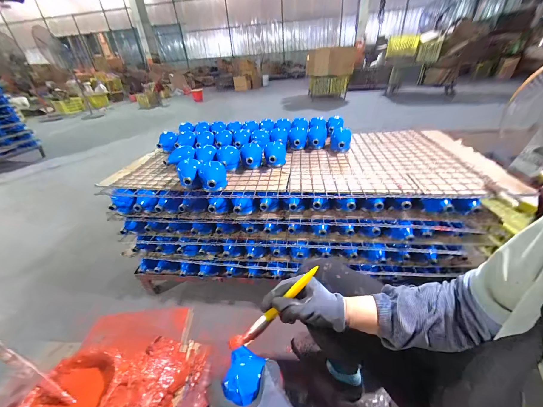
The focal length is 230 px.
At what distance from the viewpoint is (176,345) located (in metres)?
0.539

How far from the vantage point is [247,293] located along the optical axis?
1.265 meters

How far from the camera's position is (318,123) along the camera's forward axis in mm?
1240

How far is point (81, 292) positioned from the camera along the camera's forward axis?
3.552 feet

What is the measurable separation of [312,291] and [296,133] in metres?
0.870

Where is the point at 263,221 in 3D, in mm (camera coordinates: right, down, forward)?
(-28, 62, 790)

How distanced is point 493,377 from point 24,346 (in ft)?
4.656

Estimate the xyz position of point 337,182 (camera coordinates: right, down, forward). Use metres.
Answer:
(0.223, -0.072, 0.768)

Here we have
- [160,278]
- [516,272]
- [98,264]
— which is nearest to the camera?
[516,272]

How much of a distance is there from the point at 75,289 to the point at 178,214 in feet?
2.389

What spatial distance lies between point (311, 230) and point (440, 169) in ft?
1.620

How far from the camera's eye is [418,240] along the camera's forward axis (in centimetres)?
77.0

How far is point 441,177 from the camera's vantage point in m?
0.746

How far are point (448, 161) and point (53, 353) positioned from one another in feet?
5.511

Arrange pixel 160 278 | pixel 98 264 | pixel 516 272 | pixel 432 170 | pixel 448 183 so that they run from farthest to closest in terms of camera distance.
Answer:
1. pixel 98 264
2. pixel 160 278
3. pixel 432 170
4. pixel 448 183
5. pixel 516 272

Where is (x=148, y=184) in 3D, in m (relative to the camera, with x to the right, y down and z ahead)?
(-0.455, -0.071, 0.843)

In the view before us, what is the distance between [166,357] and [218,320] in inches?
18.43

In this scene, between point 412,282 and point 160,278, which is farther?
point 160,278

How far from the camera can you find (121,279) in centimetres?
123.4

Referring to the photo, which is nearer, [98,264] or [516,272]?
[516,272]

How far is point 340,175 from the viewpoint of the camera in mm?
816

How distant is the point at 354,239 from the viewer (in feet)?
2.687

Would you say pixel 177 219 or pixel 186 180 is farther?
pixel 177 219
